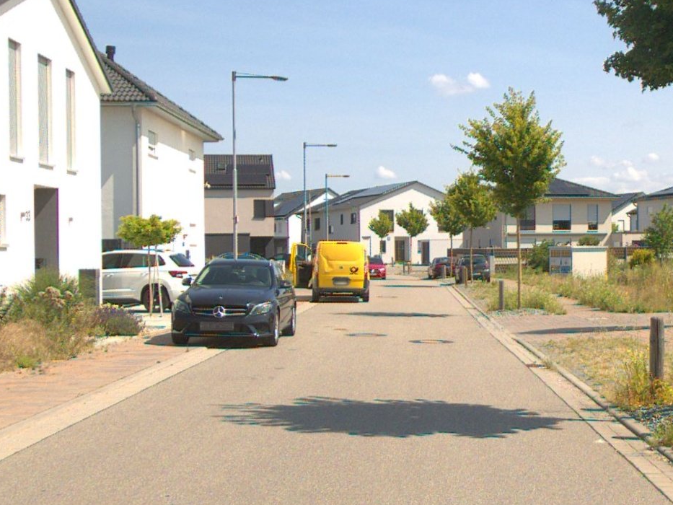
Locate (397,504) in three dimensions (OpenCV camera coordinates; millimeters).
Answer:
(382, 1501, 7262)

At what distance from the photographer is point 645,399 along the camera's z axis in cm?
1176

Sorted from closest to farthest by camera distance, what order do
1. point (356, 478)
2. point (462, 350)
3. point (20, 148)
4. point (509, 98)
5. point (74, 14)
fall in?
1. point (356, 478)
2. point (462, 350)
3. point (20, 148)
4. point (74, 14)
5. point (509, 98)

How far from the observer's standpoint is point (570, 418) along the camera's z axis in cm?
1115

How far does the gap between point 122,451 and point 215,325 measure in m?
10.6

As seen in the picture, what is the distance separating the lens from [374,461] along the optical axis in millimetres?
8853

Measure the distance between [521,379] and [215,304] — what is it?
22.1 ft

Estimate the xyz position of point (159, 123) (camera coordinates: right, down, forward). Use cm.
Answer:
(-572, -401, 3869)

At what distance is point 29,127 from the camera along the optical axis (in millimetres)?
25211

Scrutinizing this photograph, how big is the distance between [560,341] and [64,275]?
979 cm

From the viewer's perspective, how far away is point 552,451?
30.4 feet

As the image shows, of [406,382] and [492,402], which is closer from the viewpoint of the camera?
[492,402]

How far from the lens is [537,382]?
14.6 meters

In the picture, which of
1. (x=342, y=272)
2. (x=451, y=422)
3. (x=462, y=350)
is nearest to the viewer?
(x=451, y=422)

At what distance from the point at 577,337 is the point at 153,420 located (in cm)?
1209

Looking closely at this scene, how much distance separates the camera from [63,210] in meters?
27.5

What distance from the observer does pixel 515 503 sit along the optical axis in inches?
287

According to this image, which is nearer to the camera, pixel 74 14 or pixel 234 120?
pixel 74 14

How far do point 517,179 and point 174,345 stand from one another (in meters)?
14.2

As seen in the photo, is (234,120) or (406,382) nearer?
(406,382)

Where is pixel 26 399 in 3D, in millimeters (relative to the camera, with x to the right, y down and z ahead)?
(-3254, 1476, 12688)

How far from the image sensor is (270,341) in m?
20.3

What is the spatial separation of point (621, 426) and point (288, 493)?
13.7 feet
